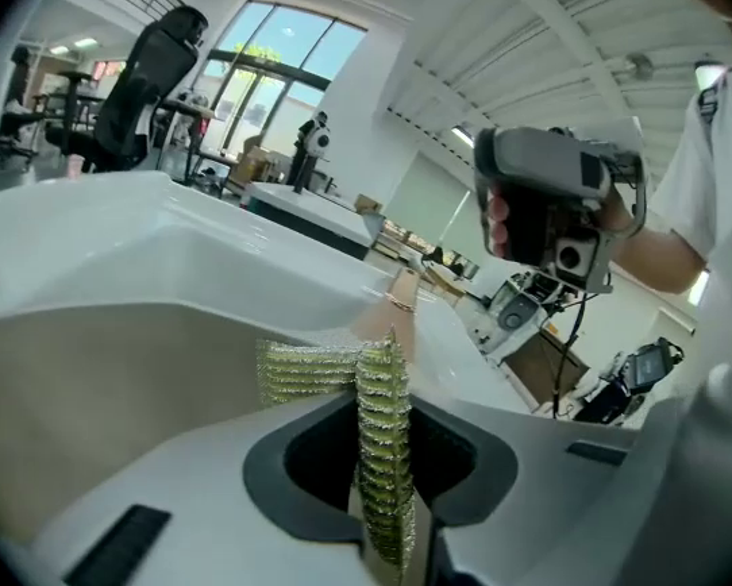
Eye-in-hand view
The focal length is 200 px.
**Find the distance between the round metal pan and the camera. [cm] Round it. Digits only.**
round metal pan not found

**Give a pixel on a scrubber, and its distance along the optical axis in cm.**
382,443, 8 cm

